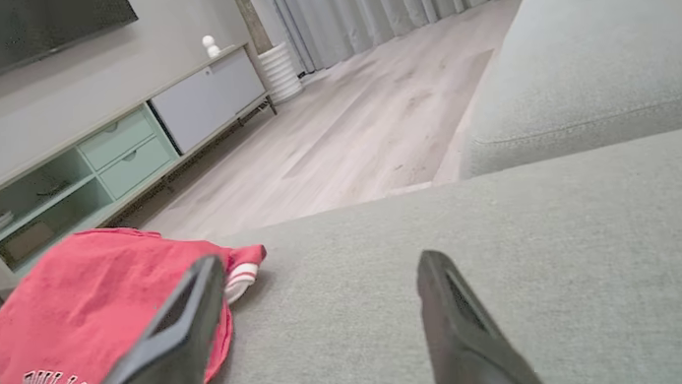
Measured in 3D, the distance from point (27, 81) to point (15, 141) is 1.0 feet.
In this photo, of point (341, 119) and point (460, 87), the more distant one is point (341, 119).
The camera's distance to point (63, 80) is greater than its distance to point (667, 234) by 6.9 feet.
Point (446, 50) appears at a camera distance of 8.6 feet.
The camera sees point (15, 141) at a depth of 6.9 feet.
